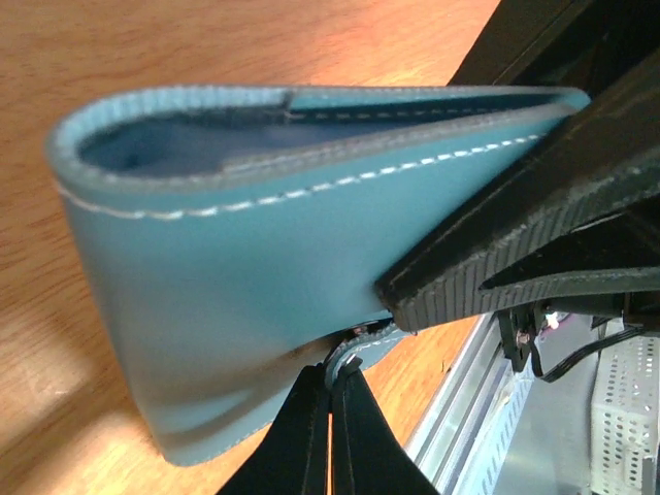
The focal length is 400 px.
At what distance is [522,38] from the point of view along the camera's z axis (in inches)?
2.71

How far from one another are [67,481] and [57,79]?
9.2cm

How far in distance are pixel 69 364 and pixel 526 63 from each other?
11.4cm

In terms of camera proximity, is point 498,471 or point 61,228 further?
point 498,471

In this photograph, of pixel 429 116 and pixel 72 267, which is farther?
pixel 72 267

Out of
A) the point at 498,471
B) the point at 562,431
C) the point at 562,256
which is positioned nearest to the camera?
the point at 562,256

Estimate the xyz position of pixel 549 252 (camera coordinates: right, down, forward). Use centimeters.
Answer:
(4.4, 0.1, 7.9)

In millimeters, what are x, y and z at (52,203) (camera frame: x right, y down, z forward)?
(-61, -9, 89)

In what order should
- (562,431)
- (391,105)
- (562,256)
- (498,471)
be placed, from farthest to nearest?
(562,431) > (498,471) > (562,256) > (391,105)

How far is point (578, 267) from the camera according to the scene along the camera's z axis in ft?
0.26

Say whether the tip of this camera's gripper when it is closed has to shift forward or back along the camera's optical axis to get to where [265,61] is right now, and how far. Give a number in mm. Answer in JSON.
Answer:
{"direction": "forward", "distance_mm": 38}

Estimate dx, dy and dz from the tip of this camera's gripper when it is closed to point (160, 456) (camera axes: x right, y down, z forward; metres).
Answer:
(-0.046, 0.024, 0.015)

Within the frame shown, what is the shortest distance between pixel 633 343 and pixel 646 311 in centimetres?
51.9

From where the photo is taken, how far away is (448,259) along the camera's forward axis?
2.43 inches

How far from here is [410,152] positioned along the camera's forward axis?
1.99 inches

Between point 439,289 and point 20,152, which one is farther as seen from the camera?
point 20,152

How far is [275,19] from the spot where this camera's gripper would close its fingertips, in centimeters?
11.9

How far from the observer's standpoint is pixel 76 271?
9.4 centimetres

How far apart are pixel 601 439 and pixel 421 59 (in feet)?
2.30

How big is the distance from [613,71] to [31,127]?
0.12 metres

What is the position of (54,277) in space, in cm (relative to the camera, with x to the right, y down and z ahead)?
(-6.1, 0.8, 9.0)

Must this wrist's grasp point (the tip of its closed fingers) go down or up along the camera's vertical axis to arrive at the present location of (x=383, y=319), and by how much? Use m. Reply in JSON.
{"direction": "up", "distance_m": 0.017}

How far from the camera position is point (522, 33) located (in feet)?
0.23

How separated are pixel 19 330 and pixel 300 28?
12.7 cm

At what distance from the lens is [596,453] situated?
0.65 m

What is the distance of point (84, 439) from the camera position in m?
0.10

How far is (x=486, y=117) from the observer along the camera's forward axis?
57mm
